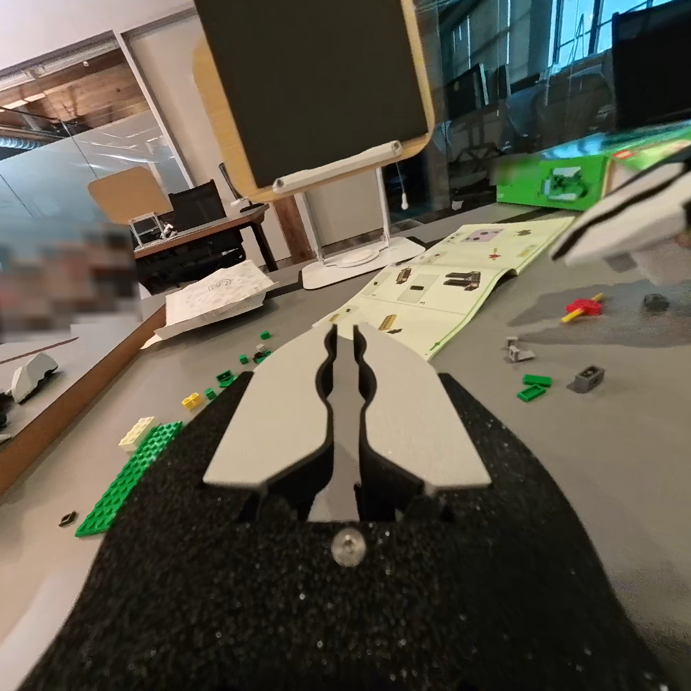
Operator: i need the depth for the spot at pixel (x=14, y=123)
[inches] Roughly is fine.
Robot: around 119 inches
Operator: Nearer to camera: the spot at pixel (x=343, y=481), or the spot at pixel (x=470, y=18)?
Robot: the spot at pixel (x=343, y=481)
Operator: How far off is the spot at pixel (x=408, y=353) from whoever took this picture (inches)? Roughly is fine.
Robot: around 4 inches
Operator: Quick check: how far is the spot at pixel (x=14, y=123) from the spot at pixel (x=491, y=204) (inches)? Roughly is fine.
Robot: around 192 inches
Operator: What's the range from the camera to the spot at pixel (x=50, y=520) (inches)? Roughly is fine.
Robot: around 9 inches
